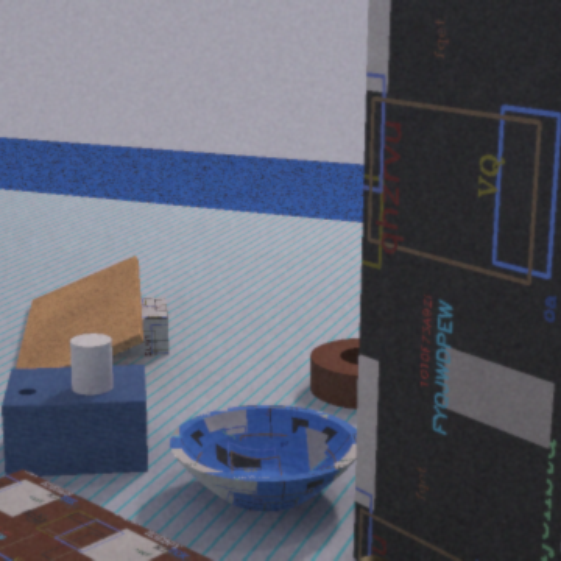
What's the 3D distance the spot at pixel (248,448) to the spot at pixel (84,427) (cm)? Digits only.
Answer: 7.5
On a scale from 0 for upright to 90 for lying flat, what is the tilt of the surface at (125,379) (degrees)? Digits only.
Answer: 90
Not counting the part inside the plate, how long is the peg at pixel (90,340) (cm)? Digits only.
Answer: 2.3
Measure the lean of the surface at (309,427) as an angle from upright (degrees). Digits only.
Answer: 38
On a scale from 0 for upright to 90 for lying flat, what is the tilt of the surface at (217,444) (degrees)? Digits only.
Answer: 43
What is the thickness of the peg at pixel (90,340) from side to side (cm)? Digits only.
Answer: 1.9
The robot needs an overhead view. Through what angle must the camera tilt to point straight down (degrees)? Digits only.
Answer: 74
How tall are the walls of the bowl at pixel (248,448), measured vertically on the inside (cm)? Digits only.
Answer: 2.0
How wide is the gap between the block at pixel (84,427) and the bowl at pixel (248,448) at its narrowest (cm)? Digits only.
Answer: 1.6
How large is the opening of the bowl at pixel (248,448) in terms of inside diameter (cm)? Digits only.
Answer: 7.6
